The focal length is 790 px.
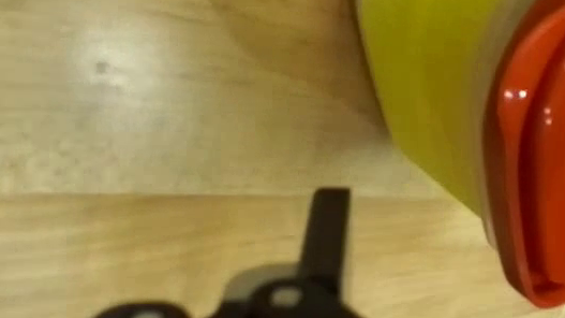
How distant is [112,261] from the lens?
0.222 metres

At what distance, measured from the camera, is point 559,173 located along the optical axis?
17.0 cm

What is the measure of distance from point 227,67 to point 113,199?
44mm

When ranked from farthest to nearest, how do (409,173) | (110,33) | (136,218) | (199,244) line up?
(409,173) > (199,244) > (136,218) > (110,33)

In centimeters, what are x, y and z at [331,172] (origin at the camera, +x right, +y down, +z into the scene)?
(1.7, 0.4, 26.5)

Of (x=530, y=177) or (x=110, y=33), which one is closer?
(x=530, y=177)

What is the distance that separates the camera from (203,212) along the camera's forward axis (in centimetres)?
23.4

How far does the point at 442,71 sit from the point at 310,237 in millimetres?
65

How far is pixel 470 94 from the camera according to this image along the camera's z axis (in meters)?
0.165

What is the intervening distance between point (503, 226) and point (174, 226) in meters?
0.096

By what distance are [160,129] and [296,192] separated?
62mm

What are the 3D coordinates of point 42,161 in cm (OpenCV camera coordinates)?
(-5.3, 0.0, 19.3)

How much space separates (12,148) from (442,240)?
0.661 ft

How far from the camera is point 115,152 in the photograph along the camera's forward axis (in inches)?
8.05

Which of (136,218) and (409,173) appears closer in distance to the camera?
(136,218)

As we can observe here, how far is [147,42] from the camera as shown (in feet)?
0.637

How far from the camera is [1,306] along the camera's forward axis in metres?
0.207

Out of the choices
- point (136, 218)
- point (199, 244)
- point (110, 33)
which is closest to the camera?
point (110, 33)

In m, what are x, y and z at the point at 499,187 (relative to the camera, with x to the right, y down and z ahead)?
(0.047, 0.006, 0.166)

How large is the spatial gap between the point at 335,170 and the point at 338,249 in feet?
0.438

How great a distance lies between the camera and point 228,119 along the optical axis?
22.3 cm

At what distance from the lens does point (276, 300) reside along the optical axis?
11.6cm

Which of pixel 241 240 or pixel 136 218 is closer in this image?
pixel 136 218
